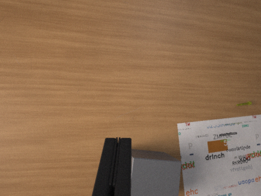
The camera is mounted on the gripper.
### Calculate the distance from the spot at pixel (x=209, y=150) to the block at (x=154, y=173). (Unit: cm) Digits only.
11.3

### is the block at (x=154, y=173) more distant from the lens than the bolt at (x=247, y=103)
Nope.

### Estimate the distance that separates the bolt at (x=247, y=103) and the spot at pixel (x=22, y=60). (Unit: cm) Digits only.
32.4

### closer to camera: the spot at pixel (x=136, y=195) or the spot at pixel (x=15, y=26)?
spot at pixel (x=136, y=195)

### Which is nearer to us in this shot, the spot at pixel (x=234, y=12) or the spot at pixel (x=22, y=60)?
spot at pixel (x=22, y=60)

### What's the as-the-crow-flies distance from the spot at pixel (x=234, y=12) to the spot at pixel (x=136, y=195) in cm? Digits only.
31.0

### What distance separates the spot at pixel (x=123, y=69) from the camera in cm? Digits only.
23.6

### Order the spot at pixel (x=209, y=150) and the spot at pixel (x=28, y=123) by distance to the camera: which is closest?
spot at pixel (x=28, y=123)

